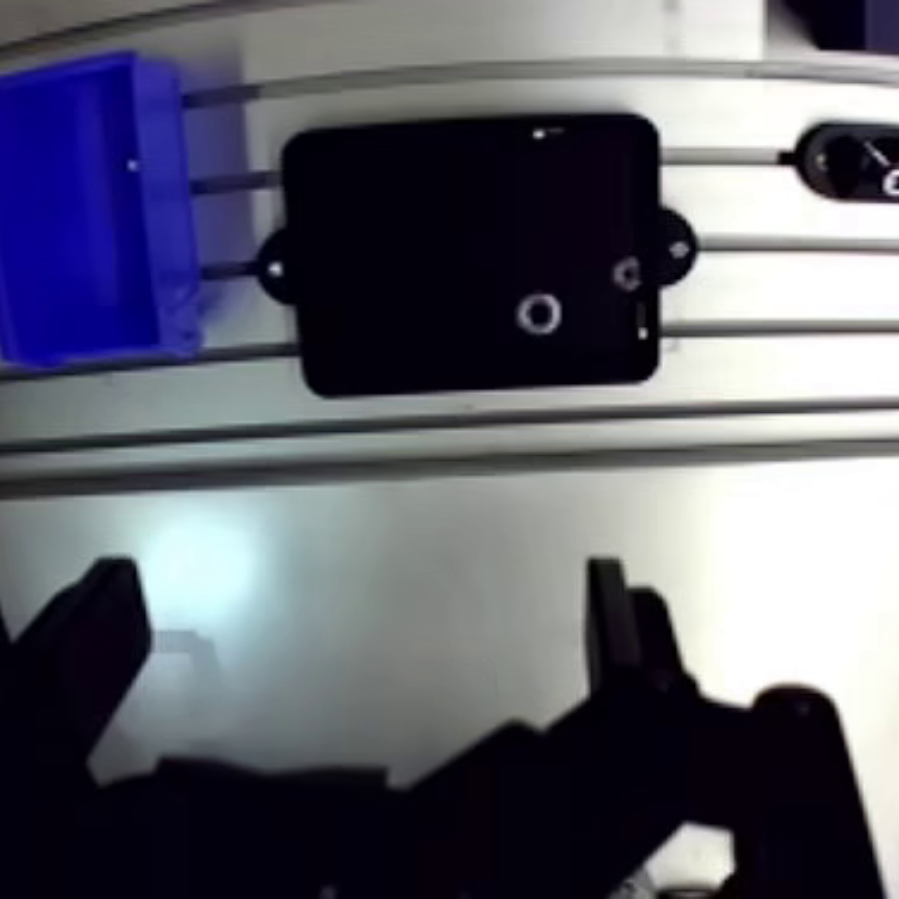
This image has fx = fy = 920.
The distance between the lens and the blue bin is 45.1 centimetres.
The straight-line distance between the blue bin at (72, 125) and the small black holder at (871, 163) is 44.7 centimetres.
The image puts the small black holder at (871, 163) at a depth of 45.0 centimetres.
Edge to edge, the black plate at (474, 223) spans 20.4 centimetres.
